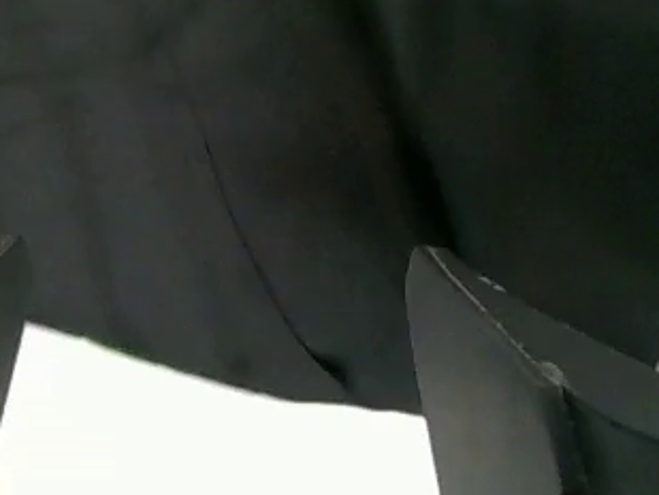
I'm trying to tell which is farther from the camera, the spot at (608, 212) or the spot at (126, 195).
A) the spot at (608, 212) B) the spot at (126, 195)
B
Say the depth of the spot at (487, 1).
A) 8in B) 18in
A
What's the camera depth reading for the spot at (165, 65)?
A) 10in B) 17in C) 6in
A
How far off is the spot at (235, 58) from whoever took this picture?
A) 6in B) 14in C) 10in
C
